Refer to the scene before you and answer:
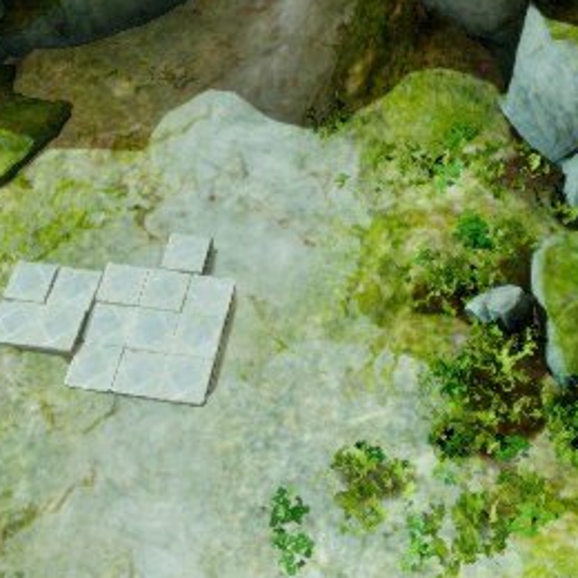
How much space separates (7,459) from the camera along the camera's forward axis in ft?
38.3

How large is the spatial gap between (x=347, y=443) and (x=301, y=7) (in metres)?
9.07

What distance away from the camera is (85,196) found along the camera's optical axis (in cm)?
1413

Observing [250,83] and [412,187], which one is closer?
[412,187]

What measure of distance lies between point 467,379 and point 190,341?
15.4ft

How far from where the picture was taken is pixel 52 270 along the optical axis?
1306 centimetres

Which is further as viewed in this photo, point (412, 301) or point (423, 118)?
point (423, 118)

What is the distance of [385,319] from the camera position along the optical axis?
12.0 metres

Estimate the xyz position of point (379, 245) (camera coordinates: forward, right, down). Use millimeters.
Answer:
(12784, 1664, -804)

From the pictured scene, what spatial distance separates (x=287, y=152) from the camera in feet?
47.6

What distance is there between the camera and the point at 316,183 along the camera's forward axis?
1384 cm

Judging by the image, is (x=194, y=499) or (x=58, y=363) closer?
(x=194, y=499)

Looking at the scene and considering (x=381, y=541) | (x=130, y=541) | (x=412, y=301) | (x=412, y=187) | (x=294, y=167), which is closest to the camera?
(x=381, y=541)

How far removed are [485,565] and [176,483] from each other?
4.80 metres

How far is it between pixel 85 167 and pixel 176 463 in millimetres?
6470

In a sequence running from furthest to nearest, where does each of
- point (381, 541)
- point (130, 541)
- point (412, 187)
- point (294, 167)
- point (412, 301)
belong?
point (294, 167)
point (412, 187)
point (412, 301)
point (130, 541)
point (381, 541)

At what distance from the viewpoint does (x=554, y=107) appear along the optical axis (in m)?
11.7

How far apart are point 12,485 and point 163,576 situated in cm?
286

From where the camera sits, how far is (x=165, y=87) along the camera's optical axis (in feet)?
50.8

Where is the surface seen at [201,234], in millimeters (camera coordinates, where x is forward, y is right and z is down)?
(13576, -1626, -1057)

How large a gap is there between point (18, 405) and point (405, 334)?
21.3 feet

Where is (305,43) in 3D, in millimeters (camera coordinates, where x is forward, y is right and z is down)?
(14575, 383, -5115)

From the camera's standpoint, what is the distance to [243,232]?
13563 millimetres
